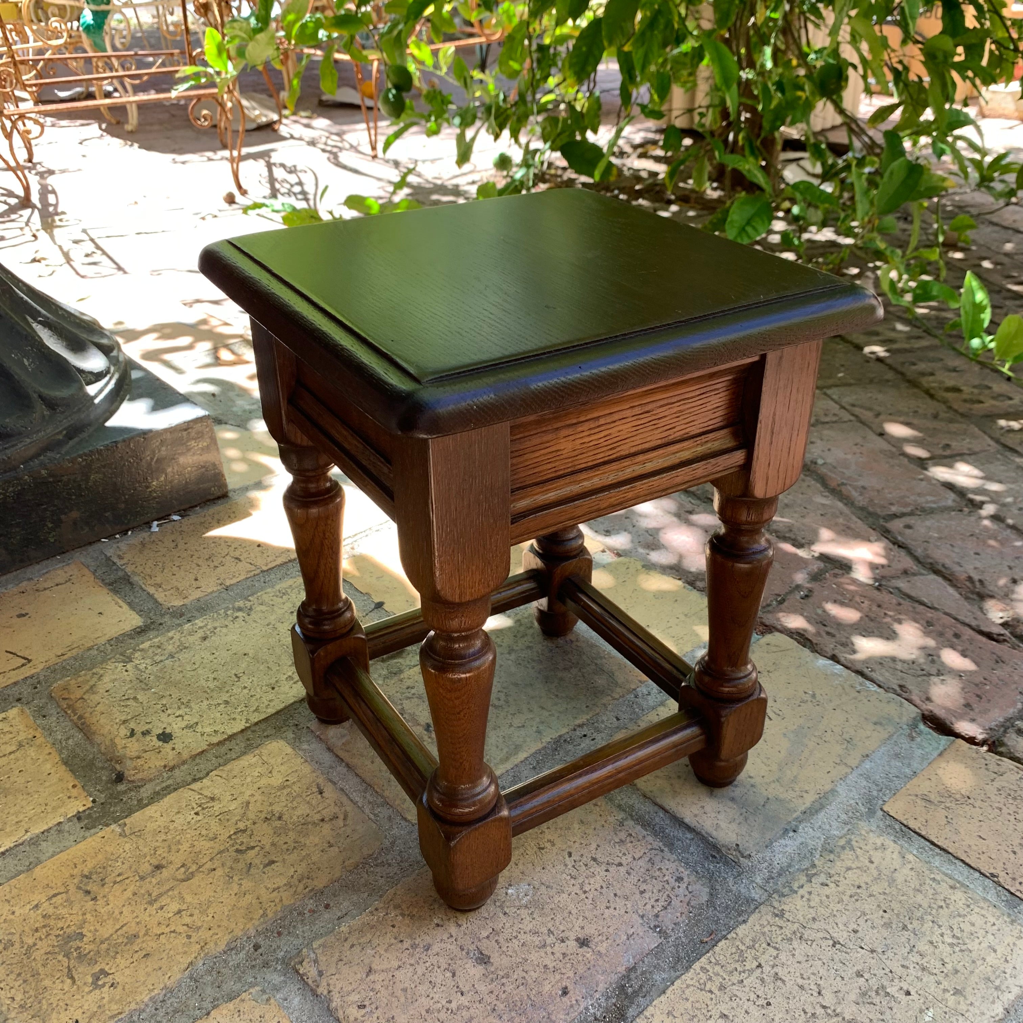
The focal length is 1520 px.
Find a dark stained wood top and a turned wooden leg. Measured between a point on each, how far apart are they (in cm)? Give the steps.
Dark stained wood top: pixel (522, 302), depth ≈ 87.6 cm
Turned wooden leg: pixel (459, 758), depth ≈ 93.8 cm
Offset in the image plane ≈ 27.6 cm
Depth offset = 93.8 − 87.6 = 6.2 cm
Total distance = √(offset in the image plane² + depth offset²) = √(27.6² + 6.2²) = 28.3 cm
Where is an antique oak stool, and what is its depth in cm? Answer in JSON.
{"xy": [527, 450], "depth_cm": 85.3}
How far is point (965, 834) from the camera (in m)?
1.06
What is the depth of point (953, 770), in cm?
112.1
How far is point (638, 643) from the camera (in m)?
1.15
